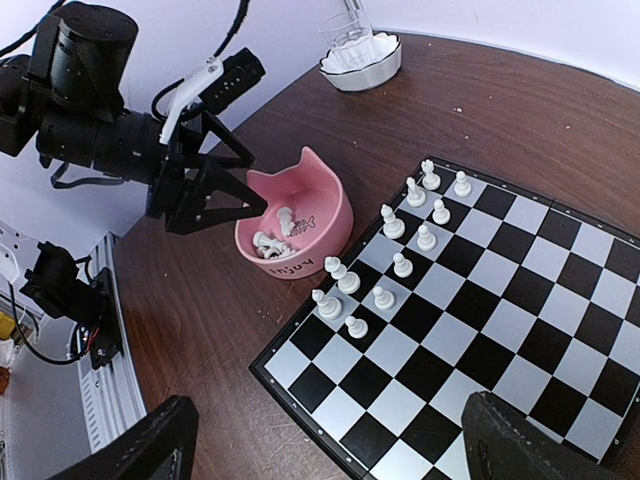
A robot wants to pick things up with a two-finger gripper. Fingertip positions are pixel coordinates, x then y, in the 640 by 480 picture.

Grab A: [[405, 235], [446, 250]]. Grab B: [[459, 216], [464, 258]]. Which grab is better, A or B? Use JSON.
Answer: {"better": "A", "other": "misses"}

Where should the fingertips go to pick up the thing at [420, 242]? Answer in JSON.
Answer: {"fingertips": [[401, 243], [451, 236]]}

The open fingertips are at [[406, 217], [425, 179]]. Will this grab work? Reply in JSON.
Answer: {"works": false, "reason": "blocked"}

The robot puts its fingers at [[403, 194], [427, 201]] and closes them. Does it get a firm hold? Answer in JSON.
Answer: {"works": true}

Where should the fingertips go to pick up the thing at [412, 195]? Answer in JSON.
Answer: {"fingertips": [[403, 195], [429, 198]]}

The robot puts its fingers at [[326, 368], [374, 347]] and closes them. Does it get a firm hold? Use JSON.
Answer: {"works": false, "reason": "misses"}

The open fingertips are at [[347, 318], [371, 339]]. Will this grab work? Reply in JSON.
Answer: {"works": true}

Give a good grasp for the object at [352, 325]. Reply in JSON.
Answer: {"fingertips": [[330, 340], [385, 316]]}

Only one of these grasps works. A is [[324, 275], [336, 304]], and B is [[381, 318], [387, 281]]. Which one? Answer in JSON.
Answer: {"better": "B", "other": "misses"}

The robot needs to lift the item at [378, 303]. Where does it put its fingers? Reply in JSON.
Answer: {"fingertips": [[360, 308], [409, 292]]}

